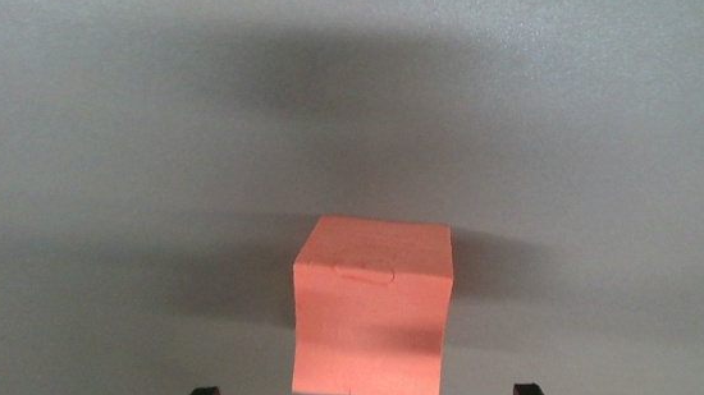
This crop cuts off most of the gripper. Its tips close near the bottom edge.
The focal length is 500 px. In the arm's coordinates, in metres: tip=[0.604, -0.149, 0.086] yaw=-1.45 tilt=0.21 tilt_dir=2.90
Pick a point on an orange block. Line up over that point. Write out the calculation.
Orange block: at (370, 279)
Spot straight below the gripper: (379, 339)
Gap right in the picture: about -0.003 m
Gap up in the picture: about 0.027 m
Picture right, in the arm's axes = (cos(yaw), sin(yaw)) = (cos(-1.45), sin(-1.45)) = (0.121, -0.993)
Picture up, in the arm's axes = (-sin(yaw), cos(yaw)) = (0.993, 0.121)
Move = gap right * picture right + gap up * picture up = -0.003 * (0.121, -0.993) + 0.027 * (0.993, 0.121) = (0.026, 0.006) m
Goal = tip + move = (0.604, -0.149) + (0.026, 0.006) = (0.630, -0.143) m
Distance to move = sqrt(0.026^2 + 0.006^2) = 0.027 m
Lined up before moving (within 0.02 m)? 0.027 >= 0.02, so no
